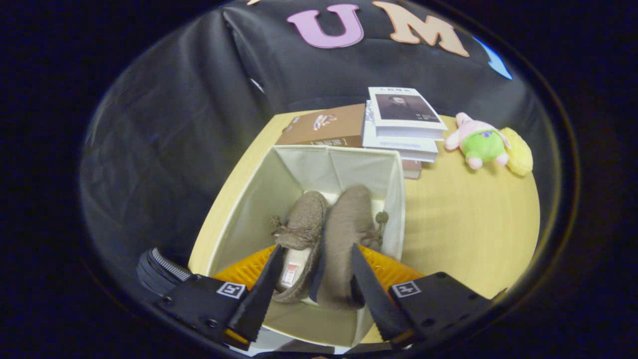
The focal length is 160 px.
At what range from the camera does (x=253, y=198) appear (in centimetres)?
23.2

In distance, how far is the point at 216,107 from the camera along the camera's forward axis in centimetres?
56.7

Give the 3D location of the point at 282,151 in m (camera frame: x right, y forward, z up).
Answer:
(-0.067, 0.258, 0.065)

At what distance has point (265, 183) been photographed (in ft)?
0.829

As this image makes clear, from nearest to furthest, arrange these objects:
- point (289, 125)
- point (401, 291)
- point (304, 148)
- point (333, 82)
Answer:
point (401, 291) → point (304, 148) → point (289, 125) → point (333, 82)

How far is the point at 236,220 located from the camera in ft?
0.662

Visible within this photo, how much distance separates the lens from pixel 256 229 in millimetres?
237

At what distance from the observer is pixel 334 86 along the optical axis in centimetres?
66.2

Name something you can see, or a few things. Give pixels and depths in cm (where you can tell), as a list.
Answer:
- plush toy (481,144)
- wooden table (469,225)
- open storage box (234,219): 19.9 cm

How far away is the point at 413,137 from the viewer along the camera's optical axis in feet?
1.053

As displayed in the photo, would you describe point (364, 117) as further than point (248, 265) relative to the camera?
Yes

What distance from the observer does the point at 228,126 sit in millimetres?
670

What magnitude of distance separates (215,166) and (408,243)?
0.848 meters

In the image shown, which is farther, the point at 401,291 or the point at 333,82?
the point at 333,82

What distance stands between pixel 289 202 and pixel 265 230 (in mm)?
86

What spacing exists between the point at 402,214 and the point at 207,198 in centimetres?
86.5

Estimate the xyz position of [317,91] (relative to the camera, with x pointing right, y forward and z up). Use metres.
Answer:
(-0.030, 0.712, 0.555)

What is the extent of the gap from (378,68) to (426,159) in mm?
558
